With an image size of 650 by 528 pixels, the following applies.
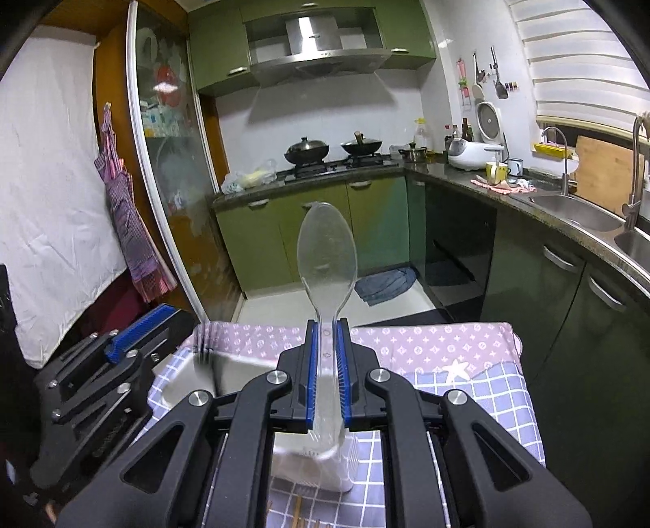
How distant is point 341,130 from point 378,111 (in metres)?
0.363

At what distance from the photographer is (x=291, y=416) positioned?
0.066 meters

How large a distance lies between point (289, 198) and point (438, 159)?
44.98 inches

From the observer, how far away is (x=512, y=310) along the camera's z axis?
682 mm

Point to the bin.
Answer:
(309, 467)

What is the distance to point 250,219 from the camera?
1.570 metres

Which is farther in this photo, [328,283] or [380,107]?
[380,107]

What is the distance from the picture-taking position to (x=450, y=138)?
4.513ft

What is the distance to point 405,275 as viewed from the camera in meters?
1.787

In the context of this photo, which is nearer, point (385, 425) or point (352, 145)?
point (385, 425)

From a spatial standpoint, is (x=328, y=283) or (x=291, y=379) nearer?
(x=291, y=379)

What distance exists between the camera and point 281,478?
0.197 m

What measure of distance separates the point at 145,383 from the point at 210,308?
1.384 metres

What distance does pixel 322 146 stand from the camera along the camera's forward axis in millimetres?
1557

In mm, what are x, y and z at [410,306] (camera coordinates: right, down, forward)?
(559, 241, 1526)

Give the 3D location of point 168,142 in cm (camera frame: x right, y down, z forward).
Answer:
(-83.0, -67.6, 103.5)

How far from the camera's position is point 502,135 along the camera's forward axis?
986 millimetres

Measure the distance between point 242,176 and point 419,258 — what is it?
135.9 cm
